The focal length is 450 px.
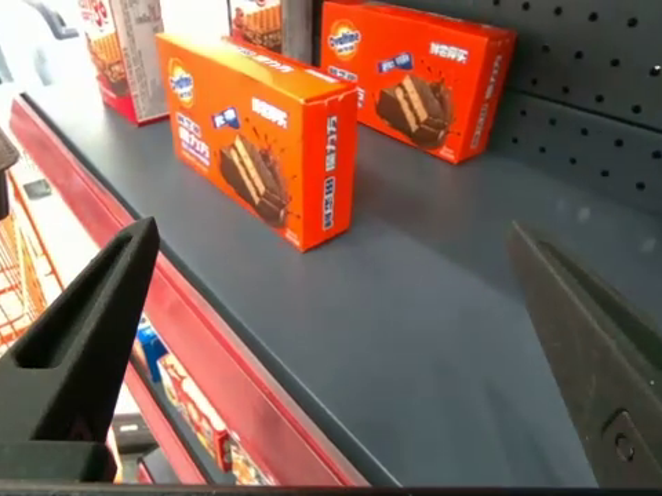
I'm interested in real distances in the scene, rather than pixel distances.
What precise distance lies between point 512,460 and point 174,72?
30.8 centimetres

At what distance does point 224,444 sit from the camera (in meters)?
0.52

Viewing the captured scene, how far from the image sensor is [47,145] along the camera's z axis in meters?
0.41

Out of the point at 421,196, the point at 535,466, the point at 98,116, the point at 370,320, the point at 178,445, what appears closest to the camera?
the point at 535,466

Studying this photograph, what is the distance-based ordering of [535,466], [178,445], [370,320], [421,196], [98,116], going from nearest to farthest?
[535,466] → [370,320] → [421,196] → [98,116] → [178,445]

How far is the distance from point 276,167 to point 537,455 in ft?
0.63

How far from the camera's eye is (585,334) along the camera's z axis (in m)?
0.09

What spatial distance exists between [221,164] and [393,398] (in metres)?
0.20

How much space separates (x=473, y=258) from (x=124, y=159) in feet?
0.93

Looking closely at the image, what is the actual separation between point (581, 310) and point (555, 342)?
0.01 meters

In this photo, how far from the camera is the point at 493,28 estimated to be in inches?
13.41

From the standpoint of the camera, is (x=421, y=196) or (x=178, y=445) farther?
(x=178, y=445)

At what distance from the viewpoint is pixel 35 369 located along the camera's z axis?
0.237 ft

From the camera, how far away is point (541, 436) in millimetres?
202

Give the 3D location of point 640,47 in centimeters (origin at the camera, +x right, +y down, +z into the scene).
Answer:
(19.9, -13.0, 30.5)

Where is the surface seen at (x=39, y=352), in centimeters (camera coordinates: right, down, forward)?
(-5.2, 1.9, 7.8)

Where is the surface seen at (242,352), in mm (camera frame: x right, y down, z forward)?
(-46, 53, 230)

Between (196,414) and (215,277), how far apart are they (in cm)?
35.9

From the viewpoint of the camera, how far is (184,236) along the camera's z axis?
0.962 feet

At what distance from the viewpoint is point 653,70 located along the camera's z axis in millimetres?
308

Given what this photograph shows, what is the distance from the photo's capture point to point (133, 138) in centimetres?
39.8

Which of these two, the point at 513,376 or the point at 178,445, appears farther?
the point at 178,445

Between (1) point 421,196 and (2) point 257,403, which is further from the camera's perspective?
(1) point 421,196
